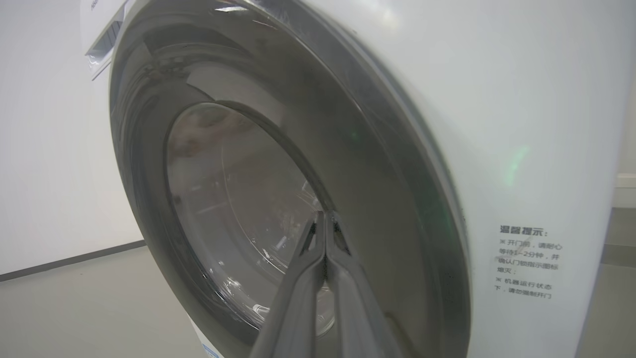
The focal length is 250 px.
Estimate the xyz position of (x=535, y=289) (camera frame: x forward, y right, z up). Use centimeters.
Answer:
(15.7, 14.7, -6.1)

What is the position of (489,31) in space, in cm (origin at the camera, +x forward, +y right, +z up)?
(12.3, 9.1, 8.7)

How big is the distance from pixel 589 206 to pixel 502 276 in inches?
2.68

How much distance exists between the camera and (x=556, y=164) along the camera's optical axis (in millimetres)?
128

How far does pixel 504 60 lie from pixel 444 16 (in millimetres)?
40

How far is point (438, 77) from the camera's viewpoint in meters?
0.15

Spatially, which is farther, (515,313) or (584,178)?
(515,313)

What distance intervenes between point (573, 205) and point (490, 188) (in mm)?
42

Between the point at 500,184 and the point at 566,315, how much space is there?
10.1 centimetres

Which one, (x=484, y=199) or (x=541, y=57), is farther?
(x=484, y=199)

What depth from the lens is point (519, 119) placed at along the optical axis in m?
0.13

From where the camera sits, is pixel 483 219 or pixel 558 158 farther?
pixel 483 219

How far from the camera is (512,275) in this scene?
16.3 cm

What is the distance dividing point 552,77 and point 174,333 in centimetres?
99.0

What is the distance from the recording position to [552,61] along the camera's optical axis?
11.3 centimetres

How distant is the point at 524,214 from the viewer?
0.14 m

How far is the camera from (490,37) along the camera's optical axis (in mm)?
124

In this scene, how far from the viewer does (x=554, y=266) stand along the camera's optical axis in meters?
0.15

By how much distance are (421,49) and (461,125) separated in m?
0.05

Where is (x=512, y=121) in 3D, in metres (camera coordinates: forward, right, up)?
(0.132, 0.109, 0.043)

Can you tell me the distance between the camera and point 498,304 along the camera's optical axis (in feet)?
0.58
